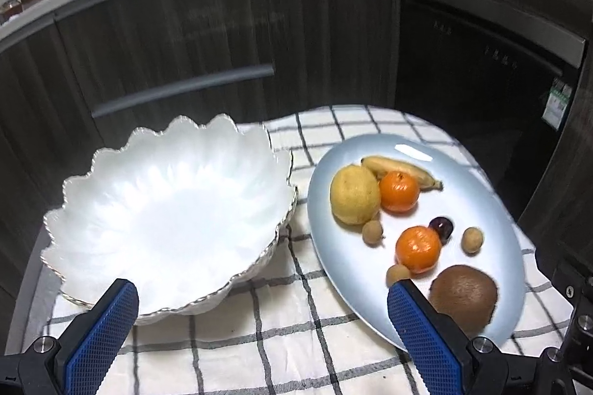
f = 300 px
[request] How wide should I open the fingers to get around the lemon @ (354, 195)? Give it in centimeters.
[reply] 5.1 centimeters
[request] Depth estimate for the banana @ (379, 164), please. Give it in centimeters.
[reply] 34.7 centimeters
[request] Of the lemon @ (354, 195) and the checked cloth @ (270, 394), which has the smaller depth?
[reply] The checked cloth
